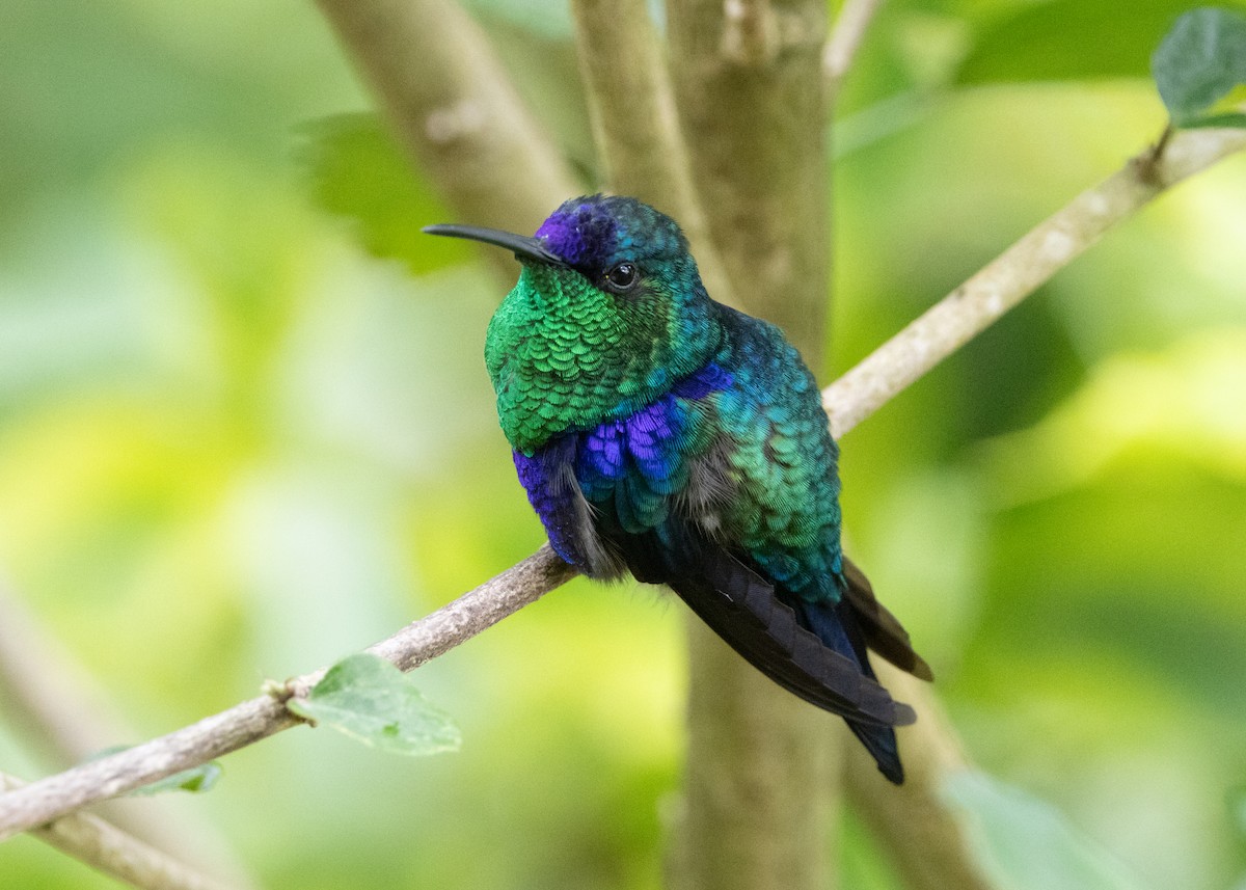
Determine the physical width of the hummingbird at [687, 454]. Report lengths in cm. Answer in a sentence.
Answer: It's about 4.3 cm across.
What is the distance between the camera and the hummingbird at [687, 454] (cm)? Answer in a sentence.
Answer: It's 28.4 cm away.
